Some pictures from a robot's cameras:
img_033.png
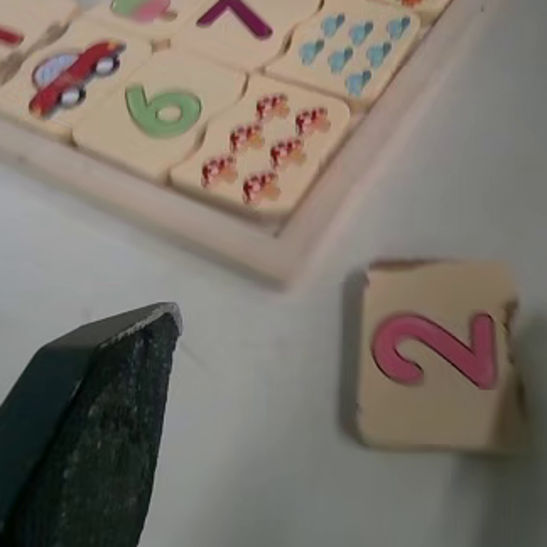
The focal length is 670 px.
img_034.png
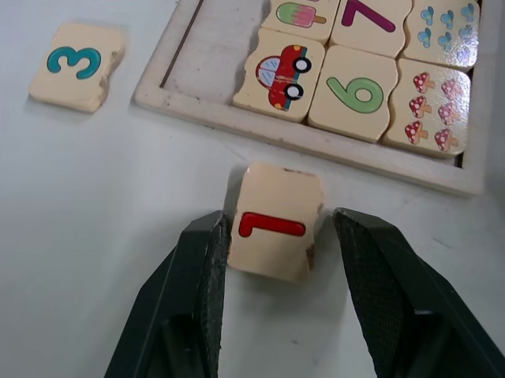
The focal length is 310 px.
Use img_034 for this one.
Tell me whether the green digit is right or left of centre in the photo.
right

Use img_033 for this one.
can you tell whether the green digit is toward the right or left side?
left

